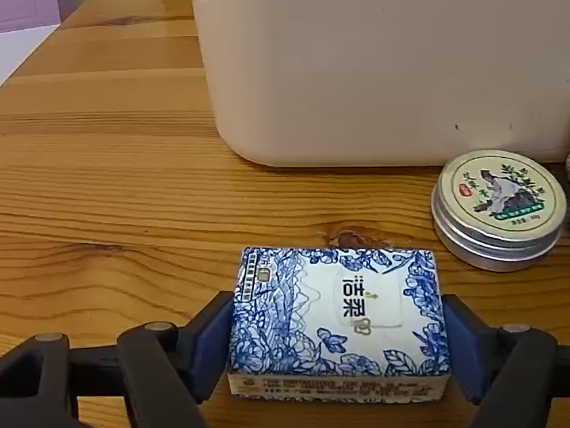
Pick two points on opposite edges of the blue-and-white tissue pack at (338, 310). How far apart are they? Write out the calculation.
Actual size ≈ 4.6 cm
Edges: (338, 402), (339, 249)
Apparent size = sqrt((339 - 338)^2 + (402 - 249)^2) = 153 px
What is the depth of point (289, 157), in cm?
21.4
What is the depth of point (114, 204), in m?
0.211
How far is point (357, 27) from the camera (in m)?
0.167
